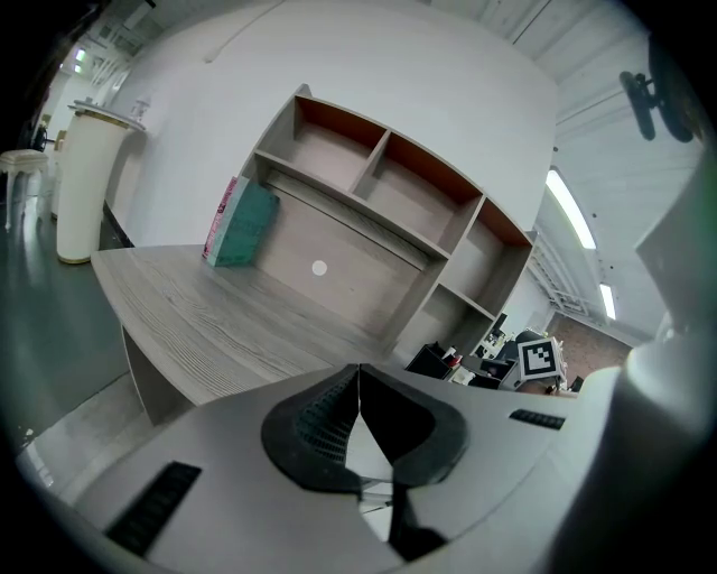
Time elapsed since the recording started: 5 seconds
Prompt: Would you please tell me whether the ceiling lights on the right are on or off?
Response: They are on.

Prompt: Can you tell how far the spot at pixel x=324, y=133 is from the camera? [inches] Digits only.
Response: 18.0

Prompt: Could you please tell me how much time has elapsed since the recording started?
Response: 5 seconds

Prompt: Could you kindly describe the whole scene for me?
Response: A gripper is in front of a grey wood-grain desk with a shelf unit against a white wall, seen at a tilt through a wide-angle lens. A teal object and a pink one stand together on the desk, and the shelf compartments look mostly empty. A white pedestal and a stool are off to the left, while a cluttered area with a black-and-white marker is to the right under bright ceiling lights.

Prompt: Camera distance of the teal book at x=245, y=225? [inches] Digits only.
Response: 16.8

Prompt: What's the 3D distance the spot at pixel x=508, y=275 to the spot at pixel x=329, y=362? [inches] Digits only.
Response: 23.8

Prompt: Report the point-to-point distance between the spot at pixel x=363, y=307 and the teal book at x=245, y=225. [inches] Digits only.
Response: 17.7

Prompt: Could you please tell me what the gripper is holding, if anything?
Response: The gripper does not appear to be holding anything.

